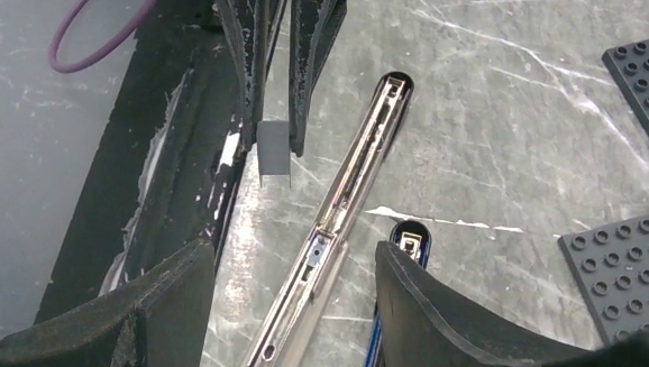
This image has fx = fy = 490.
depth reading for the point at (8, 320):
347mm
the point at (611, 52) distance from viewpoint:
398mm
the point at (116, 347) / the point at (106, 308) distance:
18mm
the point at (614, 84) range from camera:
396mm
the point at (106, 308) depth from viewpoint:
91mm
depth to the point at (116, 347):
75mm
the point at (88, 46) depth estimate:
452mm
